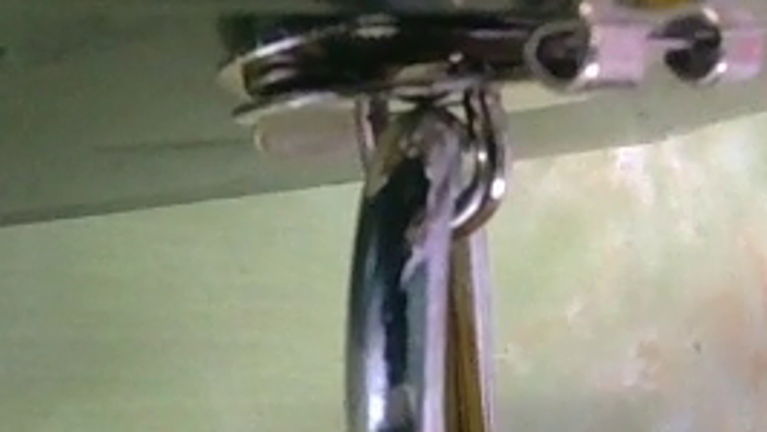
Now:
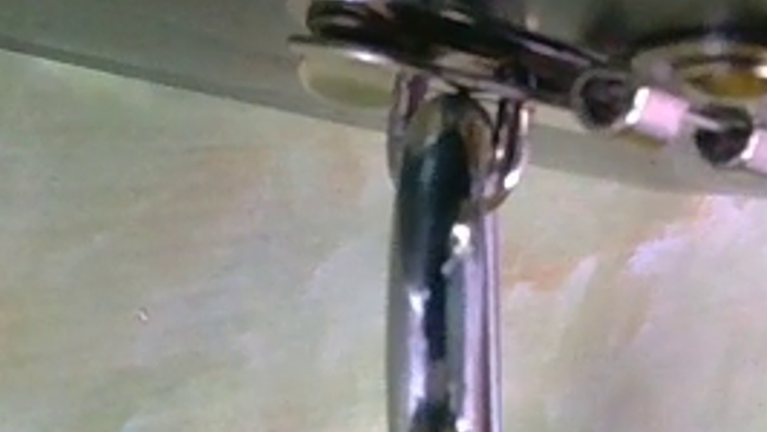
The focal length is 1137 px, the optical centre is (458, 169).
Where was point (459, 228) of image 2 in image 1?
moved
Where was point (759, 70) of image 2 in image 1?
moved
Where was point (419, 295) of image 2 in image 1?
moved
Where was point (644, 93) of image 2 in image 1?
moved
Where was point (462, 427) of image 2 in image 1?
moved
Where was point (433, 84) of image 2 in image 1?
moved
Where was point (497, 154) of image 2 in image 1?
moved
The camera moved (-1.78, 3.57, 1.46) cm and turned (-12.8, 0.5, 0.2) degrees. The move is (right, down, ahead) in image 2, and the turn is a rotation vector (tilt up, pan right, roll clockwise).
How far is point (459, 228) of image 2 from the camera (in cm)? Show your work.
In image 1: it moved, so can't triangulate
Depth: about 6.9 cm
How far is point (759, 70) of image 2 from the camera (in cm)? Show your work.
In image 1: it moved, so can't triangulate
Depth: about 6.0 cm
